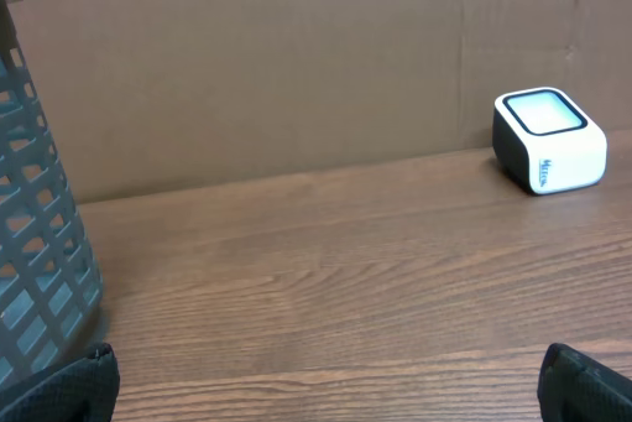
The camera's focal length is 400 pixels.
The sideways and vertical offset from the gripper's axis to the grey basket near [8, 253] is 20 centimetres left and 5 centimetres down.
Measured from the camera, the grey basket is 25 centimetres away.
